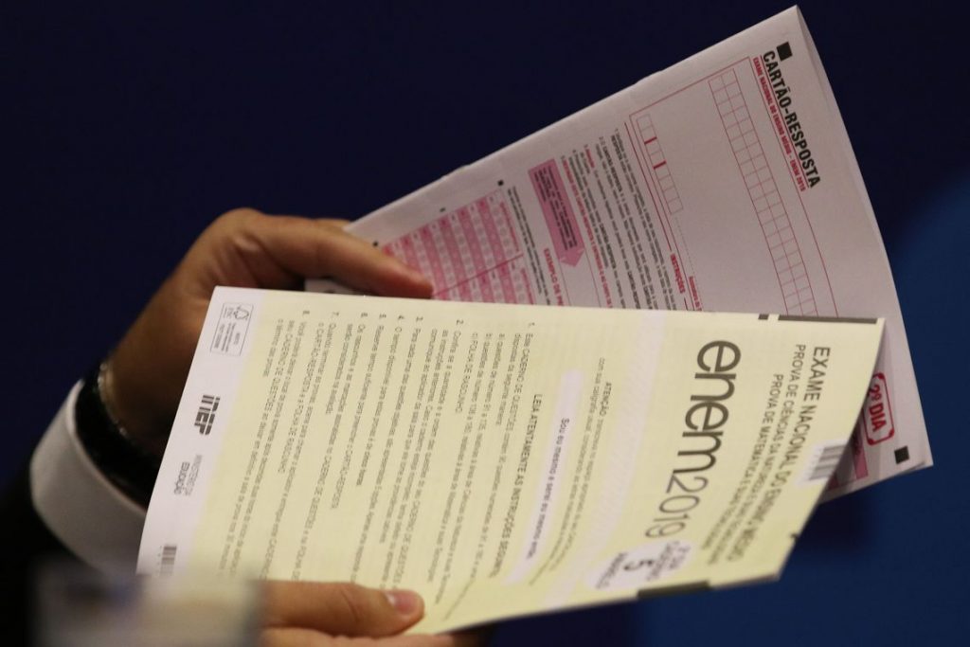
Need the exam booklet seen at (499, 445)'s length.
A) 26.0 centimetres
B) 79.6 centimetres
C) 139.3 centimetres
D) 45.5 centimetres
A
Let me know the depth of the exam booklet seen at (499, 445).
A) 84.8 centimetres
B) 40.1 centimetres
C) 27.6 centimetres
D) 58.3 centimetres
D
